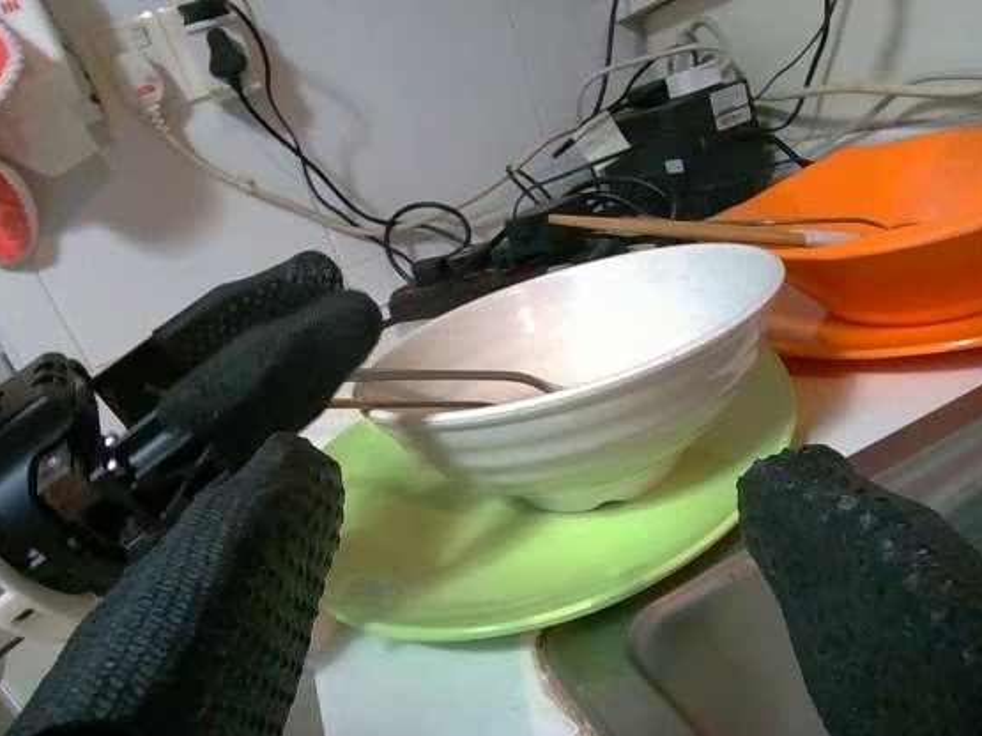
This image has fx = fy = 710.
[request] In this wrist photo, which way must the orange bowl @ 943,193 be shifted sideways to sit at the horizontal centre?
[reply] left
[request] Does the white bowl @ 650,335 measure over 6.9 inches across?
[reply] no
[request] To bring the orange bowl @ 943,193 over to the white bowl @ 650,335, does the robot need to move it down or up in the image?
[reply] down
[request] Judging by the photo, is the white bowl @ 650,335 more to the left or more to the right than the orange bowl @ 943,193?
[reply] left
